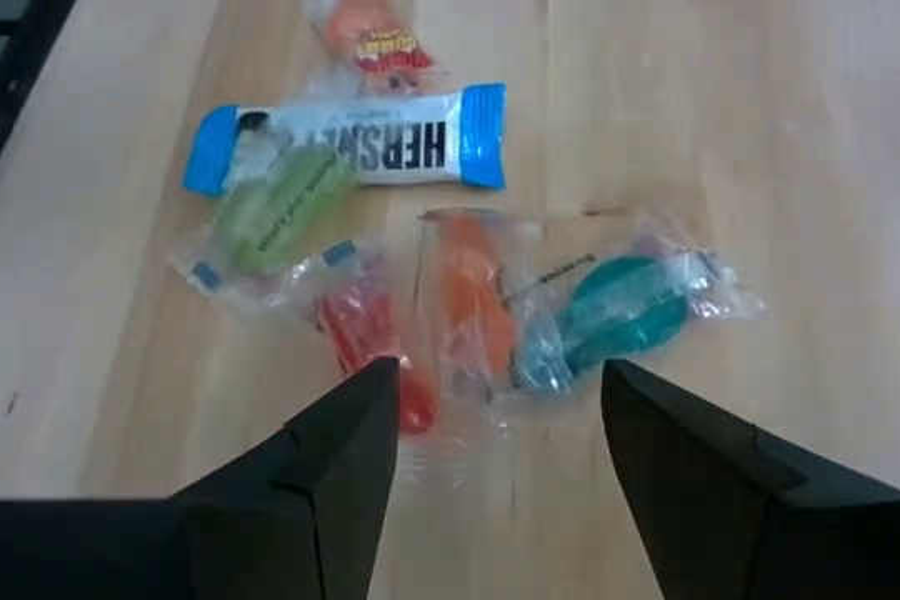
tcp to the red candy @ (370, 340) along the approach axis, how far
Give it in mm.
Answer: 22
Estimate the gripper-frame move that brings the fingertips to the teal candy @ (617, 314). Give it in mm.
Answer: 25 to the right, 7 up, 22 forward
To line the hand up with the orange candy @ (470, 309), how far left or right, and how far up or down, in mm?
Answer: 9 to the left, 10 up
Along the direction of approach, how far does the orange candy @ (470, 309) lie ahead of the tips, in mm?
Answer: 17
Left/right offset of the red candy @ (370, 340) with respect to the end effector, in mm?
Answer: 33 to the left
